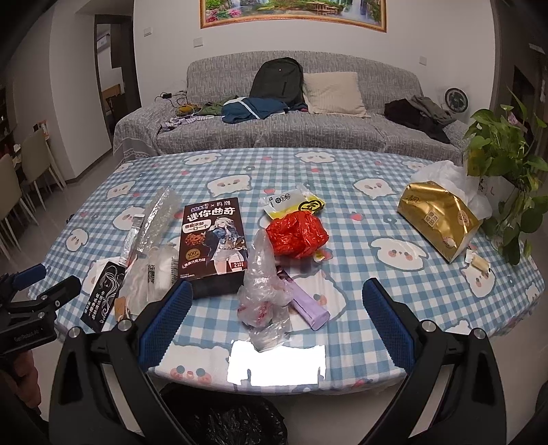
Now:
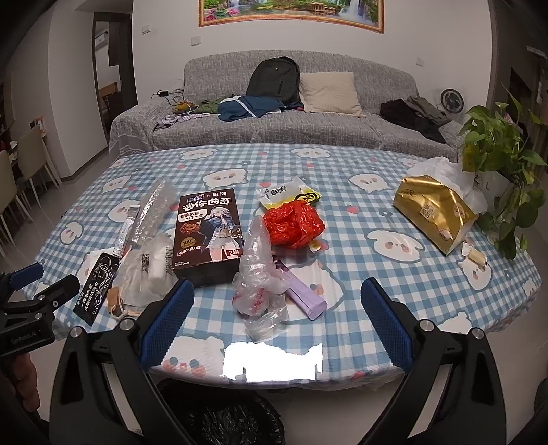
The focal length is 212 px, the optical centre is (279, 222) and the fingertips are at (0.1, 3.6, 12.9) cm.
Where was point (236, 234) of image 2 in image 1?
[241, 246]
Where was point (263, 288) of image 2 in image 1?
[267, 301]
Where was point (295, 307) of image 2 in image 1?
[298, 318]
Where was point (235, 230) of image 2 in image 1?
[240, 242]
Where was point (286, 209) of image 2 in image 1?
[289, 220]
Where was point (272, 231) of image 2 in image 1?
[276, 243]
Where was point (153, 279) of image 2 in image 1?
[159, 290]
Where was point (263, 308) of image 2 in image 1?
[268, 320]
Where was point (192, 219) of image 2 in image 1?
[197, 229]
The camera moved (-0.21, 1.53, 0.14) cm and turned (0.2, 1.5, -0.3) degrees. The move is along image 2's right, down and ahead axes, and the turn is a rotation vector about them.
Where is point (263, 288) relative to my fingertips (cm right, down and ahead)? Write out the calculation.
In image 1: (267, 301)
Lens distortion: too large to triangulate
Estimated depth ~ 20.4 cm
Right of the camera ~ -1.6 cm
Down from the camera ~ 6.5 cm
From the fingertips = (right, down, depth) - fingertips = (-1.6, 6.5, 20.4) - (0.1, 3.6, 12.9) = (-1.7, 2.9, 7.5) cm
Between the fingers? no
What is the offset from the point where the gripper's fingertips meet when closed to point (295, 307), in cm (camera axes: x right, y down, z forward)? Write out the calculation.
In image 1: (298, 318)
Lens distortion: too large to triangulate
Estimated depth ~ 23.3 cm
Right of the camera ~ 1.9 cm
Down from the camera ~ 9.9 cm
From the fingertips = (right, down, depth) - fingertips = (1.9, 9.9, 23.3) - (0.1, 3.6, 12.9) = (1.8, 6.3, 10.4) cm
Between the fingers? no
